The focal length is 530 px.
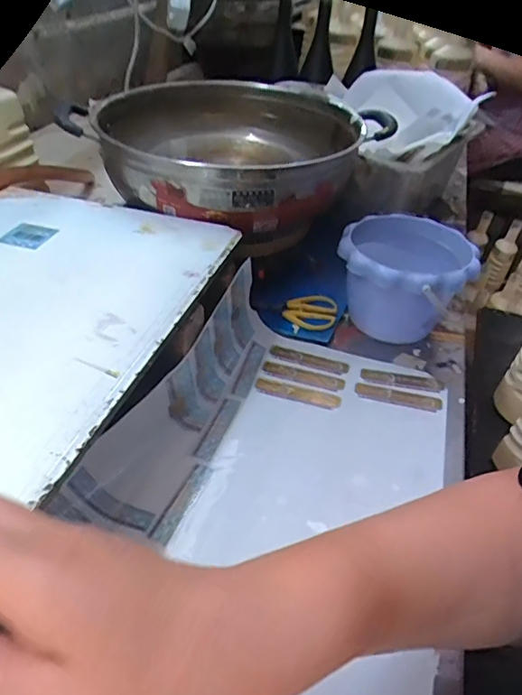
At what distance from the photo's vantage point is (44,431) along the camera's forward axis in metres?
0.348

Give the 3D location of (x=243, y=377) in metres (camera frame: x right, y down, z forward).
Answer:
(-0.019, 0.033, 0.581)

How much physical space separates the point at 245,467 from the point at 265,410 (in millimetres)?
83

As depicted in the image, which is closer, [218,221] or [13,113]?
[218,221]

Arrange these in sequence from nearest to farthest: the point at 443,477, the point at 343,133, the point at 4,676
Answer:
the point at 4,676 < the point at 443,477 < the point at 343,133

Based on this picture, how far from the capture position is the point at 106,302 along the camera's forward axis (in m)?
0.455

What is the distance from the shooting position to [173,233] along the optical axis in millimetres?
550

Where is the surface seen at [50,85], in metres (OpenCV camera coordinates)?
(-0.452, -0.562, 1.132)

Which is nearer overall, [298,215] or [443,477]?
[443,477]

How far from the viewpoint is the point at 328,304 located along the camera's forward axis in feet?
2.218

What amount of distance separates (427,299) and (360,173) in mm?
290

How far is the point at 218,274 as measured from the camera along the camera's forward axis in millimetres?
511

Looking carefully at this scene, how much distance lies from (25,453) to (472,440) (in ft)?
2.522

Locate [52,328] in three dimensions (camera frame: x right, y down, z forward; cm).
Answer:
(-16.9, -1.6, 42.8)

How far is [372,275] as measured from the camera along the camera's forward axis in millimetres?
569

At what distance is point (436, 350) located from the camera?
651 mm

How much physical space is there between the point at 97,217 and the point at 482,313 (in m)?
0.912

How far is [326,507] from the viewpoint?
0.459 metres

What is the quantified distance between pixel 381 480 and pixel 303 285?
13.86 inches

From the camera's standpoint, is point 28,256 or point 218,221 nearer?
point 28,256

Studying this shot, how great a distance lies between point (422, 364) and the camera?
2.042 feet

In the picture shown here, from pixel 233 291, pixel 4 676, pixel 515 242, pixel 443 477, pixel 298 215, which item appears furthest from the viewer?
pixel 515 242

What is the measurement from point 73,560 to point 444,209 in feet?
3.155
